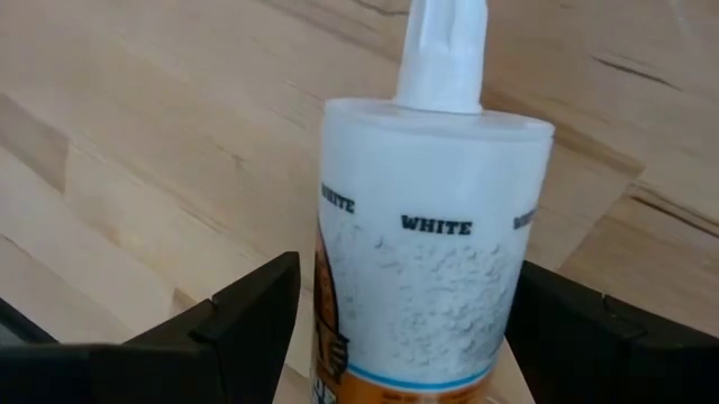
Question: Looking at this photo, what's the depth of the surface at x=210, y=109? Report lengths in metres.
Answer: Around 0.119 metres.

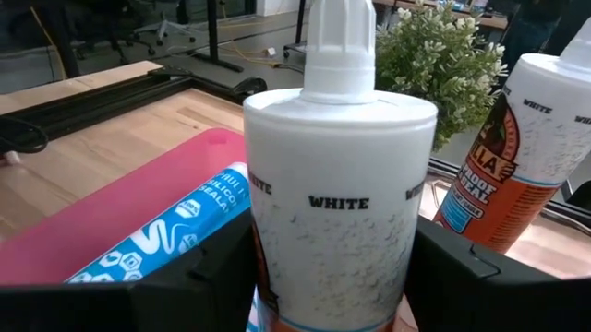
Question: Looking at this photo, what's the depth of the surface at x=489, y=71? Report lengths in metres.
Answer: Around 0.300 metres.

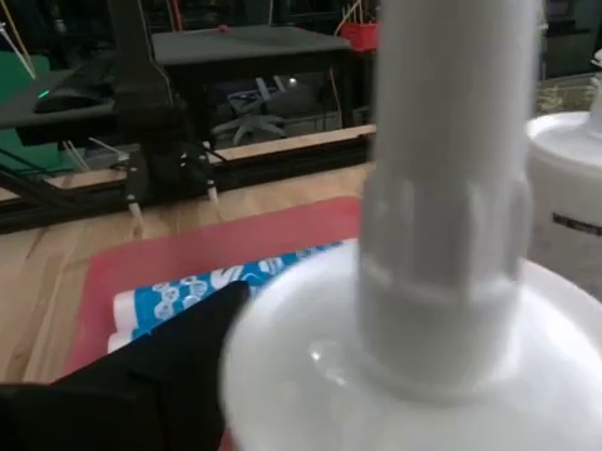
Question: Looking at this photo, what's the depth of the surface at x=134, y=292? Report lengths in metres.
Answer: Around 0.339 metres.

